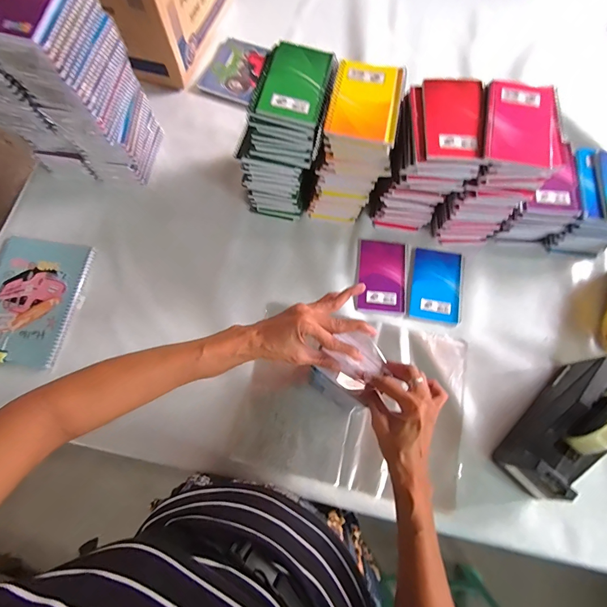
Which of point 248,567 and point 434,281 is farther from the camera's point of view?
point 434,281

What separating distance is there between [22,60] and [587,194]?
2.673 ft

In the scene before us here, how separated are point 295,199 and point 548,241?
17.98 inches

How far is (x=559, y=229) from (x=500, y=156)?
22.7 centimetres

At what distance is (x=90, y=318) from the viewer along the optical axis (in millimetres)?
603

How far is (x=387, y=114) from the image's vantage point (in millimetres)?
468

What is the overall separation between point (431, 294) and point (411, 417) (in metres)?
0.297

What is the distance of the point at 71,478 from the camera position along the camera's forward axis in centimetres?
126.8

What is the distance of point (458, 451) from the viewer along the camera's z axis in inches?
21.04

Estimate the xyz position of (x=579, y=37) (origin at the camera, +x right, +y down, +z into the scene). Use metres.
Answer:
(0.635, -0.613, 0.809)

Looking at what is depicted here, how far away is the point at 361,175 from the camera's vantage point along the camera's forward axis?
1.790 feet

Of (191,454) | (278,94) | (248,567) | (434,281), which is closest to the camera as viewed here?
(248,567)

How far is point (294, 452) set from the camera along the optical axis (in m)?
0.530

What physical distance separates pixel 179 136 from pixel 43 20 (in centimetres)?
30.2

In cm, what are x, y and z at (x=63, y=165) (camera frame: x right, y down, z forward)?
(-46.0, -26.5, 67.2)

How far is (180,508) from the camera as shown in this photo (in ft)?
1.272

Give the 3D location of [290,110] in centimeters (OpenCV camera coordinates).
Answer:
(-1.7, -26.0, 47.4)

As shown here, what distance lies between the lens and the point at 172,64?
708mm

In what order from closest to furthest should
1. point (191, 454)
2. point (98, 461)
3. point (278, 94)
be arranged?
point (278, 94)
point (191, 454)
point (98, 461)

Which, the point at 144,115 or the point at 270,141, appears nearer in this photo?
the point at 270,141

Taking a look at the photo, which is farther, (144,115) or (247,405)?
(144,115)

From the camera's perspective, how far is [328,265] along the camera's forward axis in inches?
24.79

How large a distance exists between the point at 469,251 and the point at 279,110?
400 millimetres
